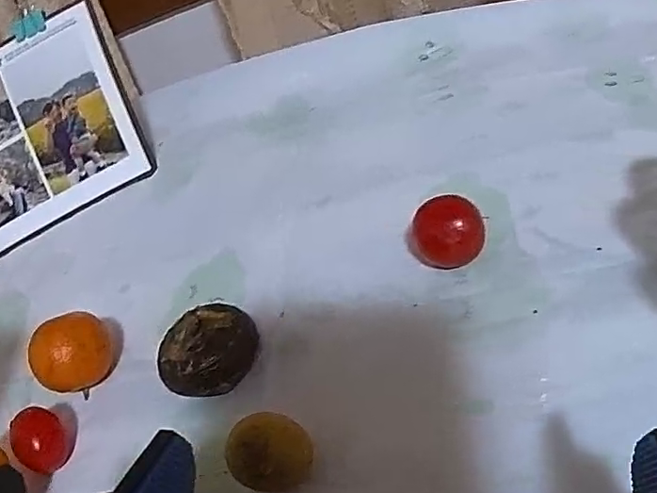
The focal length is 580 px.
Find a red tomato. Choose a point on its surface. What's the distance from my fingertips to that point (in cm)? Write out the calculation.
Where the fingertips would meet: pixel (413, 438), depth ≈ 12.9 cm
Red tomato: pixel (448, 233), depth ≈ 22.1 cm
Forward = object depth - fingertip depth = 22.1 - 12.9 = 9.2 cm
Right of the fingertips ≈ 1.4 cm
Down from the fingertips ≈ -5.4 cm
Distance = √(forward² + right² + down²) = √(9.2² + 1.4² + (-5.4)²) = 10.8 cm
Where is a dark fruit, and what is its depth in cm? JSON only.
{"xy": [207, 352], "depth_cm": 20.2}
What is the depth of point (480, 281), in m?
0.22
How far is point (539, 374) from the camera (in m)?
0.18
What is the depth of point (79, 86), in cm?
35.0
